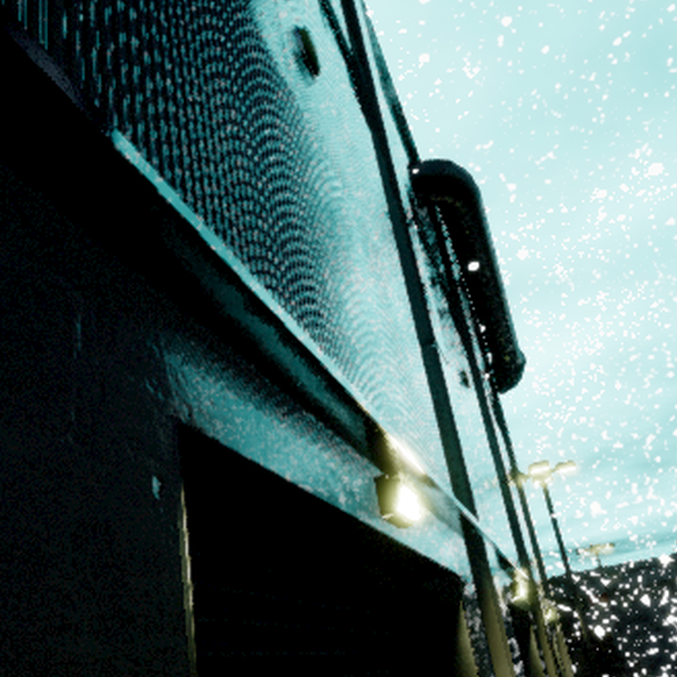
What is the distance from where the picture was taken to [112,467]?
5.54ft

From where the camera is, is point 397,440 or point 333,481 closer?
point 333,481

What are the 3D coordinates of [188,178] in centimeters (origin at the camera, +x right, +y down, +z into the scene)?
(-63, -65, 289)

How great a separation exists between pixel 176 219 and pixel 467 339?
15.6 metres

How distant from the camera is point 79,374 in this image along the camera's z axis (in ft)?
5.57

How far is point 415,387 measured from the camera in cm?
729

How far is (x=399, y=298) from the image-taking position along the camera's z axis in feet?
26.6

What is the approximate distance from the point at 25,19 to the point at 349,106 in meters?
7.16

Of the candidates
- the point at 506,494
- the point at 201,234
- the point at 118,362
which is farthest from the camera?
the point at 506,494

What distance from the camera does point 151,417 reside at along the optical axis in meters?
1.96

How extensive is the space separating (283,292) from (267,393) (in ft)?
2.88

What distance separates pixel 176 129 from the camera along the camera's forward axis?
2.94 meters

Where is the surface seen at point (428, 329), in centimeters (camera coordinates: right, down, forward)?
(113, -6, 865)

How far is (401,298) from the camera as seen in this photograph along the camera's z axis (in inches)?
326

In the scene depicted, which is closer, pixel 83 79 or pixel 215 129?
pixel 83 79

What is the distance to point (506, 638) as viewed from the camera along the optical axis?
681cm

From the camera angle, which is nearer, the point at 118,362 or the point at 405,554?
the point at 118,362

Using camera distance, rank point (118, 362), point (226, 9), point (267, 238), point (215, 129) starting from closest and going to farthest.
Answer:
1. point (118, 362)
2. point (215, 129)
3. point (267, 238)
4. point (226, 9)

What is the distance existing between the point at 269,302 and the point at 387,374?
11.3ft

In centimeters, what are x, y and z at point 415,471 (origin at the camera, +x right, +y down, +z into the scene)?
(55, 97, 467)

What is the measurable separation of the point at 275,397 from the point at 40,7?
1.67m

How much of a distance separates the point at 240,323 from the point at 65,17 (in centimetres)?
114

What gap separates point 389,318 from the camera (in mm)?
6898
